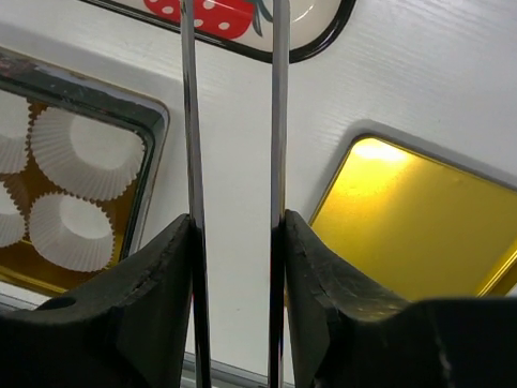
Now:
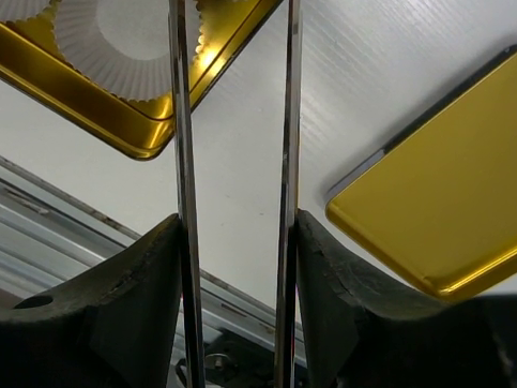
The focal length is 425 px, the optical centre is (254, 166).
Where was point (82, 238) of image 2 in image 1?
hidden
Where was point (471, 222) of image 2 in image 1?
[421, 277]
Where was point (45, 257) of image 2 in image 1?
hidden
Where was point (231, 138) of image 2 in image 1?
hidden
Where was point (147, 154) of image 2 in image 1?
hidden
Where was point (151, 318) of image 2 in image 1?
on the gripper
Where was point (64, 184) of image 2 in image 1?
hidden
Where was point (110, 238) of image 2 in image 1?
hidden
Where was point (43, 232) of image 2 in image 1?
hidden
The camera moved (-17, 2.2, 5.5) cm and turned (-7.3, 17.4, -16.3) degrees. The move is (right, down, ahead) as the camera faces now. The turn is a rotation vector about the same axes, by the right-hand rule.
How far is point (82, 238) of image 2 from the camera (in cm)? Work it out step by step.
Same point in image 1: hidden, so can't triangulate
Depth: about 34.2 cm
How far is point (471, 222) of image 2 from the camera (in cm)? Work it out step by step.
Same point in image 1: (421, 277)
Lens distortion: small
Without the rotation = (421, 277) rotated by (7.3, -17.4, 16.3) degrees = (256, 238)
Parallax in x = 256 - 471 = -215 px
Pixels from centre = 256 - 254 = 2 px
Depth = (focal length * move right - pixels from centre * move ahead) / parallax = (425 * (-17) - 2 * 5.5) / (-215) = (-7225 - 11) / (-215) = -7236 / (-215) = 33.7 cm
